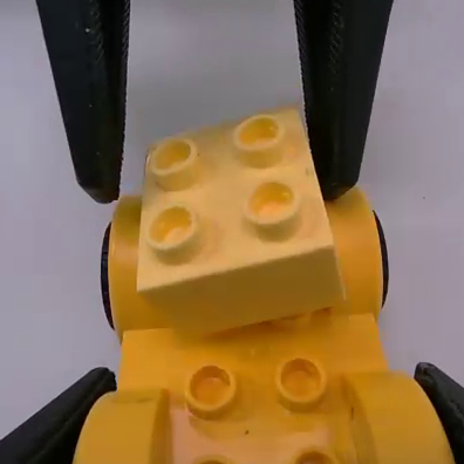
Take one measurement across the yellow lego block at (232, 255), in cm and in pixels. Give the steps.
True size ≈ 4.0 cm
Opposite edges: (205, 129), (248, 324)
Size in pixels = √((248 − 205)² + (324 − 129)²) = 200 px
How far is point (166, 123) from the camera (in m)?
0.170
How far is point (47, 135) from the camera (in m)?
0.166
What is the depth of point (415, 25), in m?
0.221
